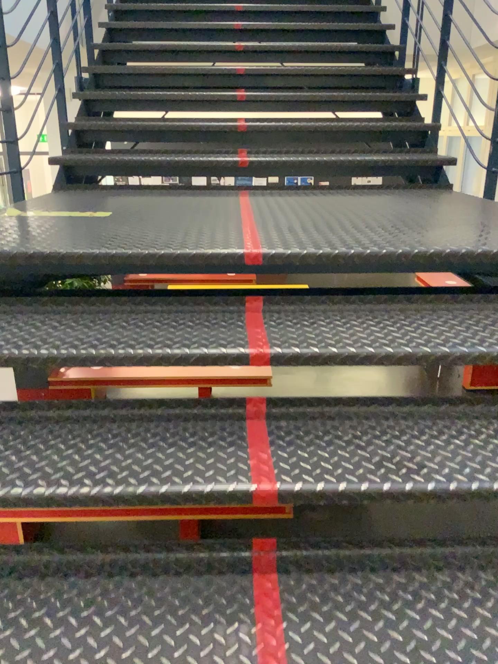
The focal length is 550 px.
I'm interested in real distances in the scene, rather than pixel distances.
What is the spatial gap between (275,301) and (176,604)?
2.74 feet

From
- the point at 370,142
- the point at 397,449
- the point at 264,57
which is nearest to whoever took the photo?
the point at 397,449

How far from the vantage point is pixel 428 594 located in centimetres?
104

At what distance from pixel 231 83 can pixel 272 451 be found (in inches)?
121

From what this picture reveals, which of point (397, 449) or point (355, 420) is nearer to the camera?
point (397, 449)

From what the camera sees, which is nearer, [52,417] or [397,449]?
[397,449]

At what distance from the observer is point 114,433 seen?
4.13ft

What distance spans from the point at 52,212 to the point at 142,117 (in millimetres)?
1502

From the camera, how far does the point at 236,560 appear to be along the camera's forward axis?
1.14m

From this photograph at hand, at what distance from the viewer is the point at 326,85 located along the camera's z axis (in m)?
3.57

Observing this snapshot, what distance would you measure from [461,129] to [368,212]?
1.23 meters

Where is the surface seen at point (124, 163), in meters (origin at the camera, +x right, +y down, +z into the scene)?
(-0.66, -0.87, 2.96)

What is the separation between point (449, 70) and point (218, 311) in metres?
2.47

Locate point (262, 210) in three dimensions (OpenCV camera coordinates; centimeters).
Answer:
(5, -45, 216)

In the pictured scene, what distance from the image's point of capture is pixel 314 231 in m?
1.82

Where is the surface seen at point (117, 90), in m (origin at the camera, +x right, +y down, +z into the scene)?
(-0.82, -1.46, 3.45)

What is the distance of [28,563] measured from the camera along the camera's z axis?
1.12 meters

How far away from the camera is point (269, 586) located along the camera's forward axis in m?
1.05

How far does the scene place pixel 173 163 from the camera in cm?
292

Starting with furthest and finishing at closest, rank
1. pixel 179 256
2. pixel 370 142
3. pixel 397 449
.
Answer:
pixel 370 142
pixel 179 256
pixel 397 449

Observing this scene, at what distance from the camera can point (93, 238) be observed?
1677 millimetres

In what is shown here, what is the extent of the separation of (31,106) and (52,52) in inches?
23.4

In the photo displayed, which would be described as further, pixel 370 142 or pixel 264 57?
pixel 264 57
